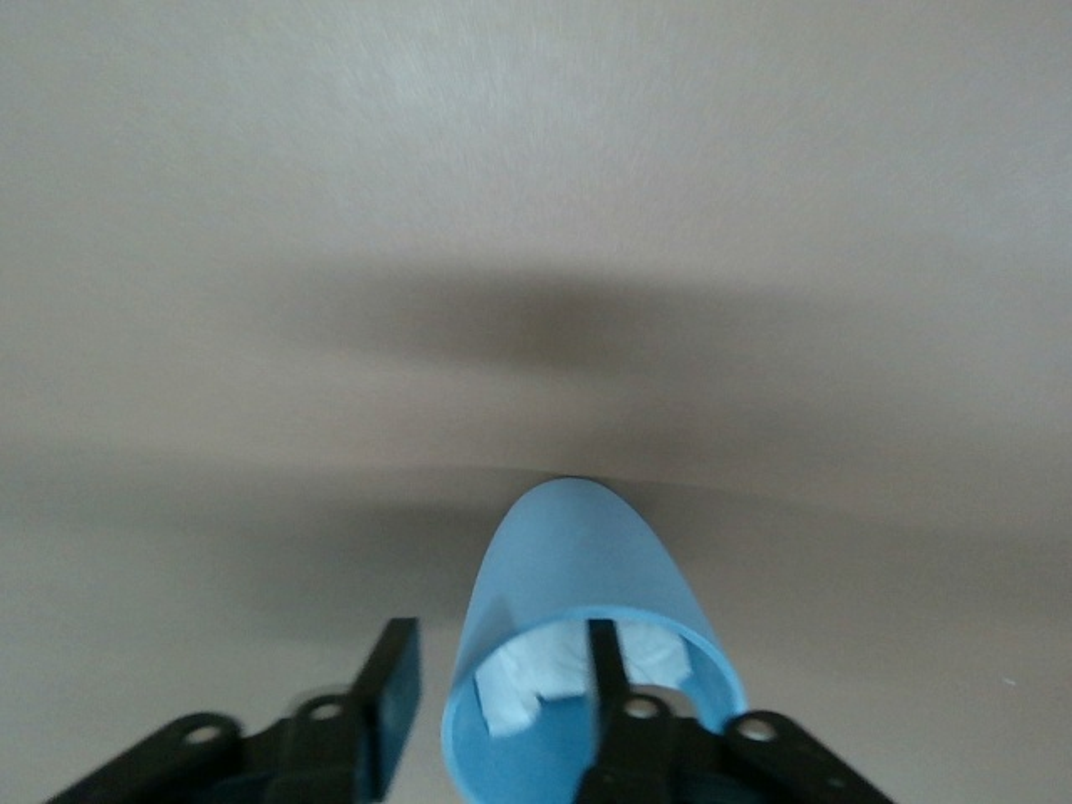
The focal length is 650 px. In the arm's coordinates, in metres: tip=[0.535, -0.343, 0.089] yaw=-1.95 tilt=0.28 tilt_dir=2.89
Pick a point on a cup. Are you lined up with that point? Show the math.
Cup: pixel (570, 561)
Where the gripper would land: (502, 592)
Error right in the picture ~ 0.019 m
Error up in the picture ~ 0.011 m
Picture right, in the arm's axes = (cos(yaw), sin(yaw)) = (cos(-1.95), sin(-1.95)) = (-0.370, -0.929)
Picture up, in the arm's axes = (-sin(yaw), cos(yaw)) = (0.929, -0.370)
Move = error right * picture right + error up * picture up = 0.019 * (-0.370, -0.929) + 0.011 * (0.929, -0.370) = (0.003, -0.022) m
New position = tip + move = (0.535, -0.343) + (0.003, -0.022) = (0.538, -0.365) m
Length of the move = sqrt(0.003**2 + (-0.022)**2) = 0.022 m
Lined up (within 0.02 m)? 0.022 >= 0.02, so no
